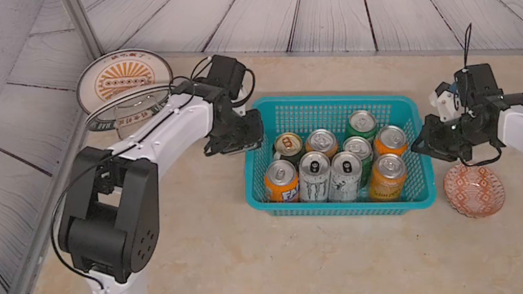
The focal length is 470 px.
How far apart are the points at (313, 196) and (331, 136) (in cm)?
12.2
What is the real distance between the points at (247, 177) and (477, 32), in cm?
72.7
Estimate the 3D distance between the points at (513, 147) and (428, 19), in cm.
58.5
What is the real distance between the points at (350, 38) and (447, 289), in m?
0.635
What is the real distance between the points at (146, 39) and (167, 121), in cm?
68.5
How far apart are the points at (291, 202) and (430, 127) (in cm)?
29.8
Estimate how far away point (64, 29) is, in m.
1.124
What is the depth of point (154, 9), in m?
1.161
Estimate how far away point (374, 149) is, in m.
0.930
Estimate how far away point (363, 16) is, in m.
1.178
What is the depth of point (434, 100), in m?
0.915
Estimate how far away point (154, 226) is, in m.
0.547
